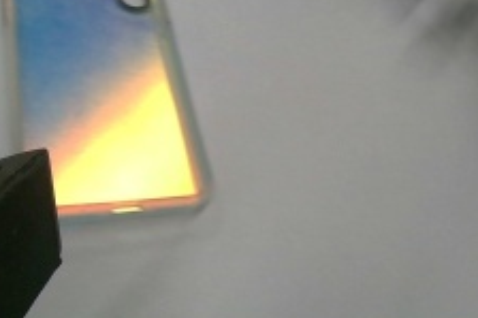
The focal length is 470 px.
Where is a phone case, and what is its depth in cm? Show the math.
Location: (105, 114)
Endpoints: (19, 84), (179, 64)
Apparent span = √((179 − 19)² + (84 − 64)²) = 161 px
Physical span ≈ 7.4 cm
Depth = focal length × physical span / apparent span = 470 × 7.4 / 161 = 21.6 cm
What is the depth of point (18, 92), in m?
0.190
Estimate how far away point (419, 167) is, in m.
0.254
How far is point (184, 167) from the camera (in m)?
0.200
